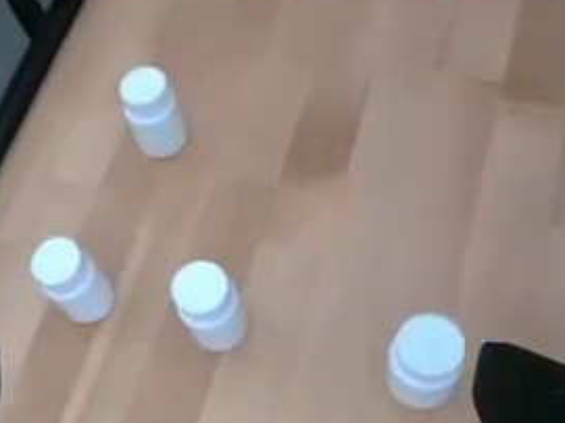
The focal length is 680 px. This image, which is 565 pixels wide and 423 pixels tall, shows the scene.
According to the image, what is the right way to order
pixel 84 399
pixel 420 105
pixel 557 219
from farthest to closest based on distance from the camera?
pixel 420 105, pixel 557 219, pixel 84 399

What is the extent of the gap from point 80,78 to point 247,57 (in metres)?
0.154

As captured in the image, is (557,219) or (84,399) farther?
(557,219)

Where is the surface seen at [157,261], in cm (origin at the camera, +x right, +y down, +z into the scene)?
(-9.7, 3.8, 50.9)

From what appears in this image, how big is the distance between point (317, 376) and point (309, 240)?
0.102 m

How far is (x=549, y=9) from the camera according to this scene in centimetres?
59.2

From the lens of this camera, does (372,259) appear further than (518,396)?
Yes

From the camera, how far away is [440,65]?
1.883ft

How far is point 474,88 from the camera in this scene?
559 mm

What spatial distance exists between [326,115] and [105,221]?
7.74 inches

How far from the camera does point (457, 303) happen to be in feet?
1.556

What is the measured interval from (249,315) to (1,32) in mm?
1776

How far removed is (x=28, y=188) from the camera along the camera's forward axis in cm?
55.4

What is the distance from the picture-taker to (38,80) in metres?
0.608

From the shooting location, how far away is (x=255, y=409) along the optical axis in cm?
44.7

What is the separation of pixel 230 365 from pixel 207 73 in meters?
0.264

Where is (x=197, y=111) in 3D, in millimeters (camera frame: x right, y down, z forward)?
(-74, -85, 576)

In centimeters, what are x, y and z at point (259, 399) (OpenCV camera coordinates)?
(-1.6, 12.6, 45.1)

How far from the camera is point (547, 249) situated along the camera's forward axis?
1.604 ft

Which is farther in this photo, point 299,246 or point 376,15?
point 376,15

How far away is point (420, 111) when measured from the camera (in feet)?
1.818

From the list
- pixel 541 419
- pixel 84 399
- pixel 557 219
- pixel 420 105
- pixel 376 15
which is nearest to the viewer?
pixel 541 419

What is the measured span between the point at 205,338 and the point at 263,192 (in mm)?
135
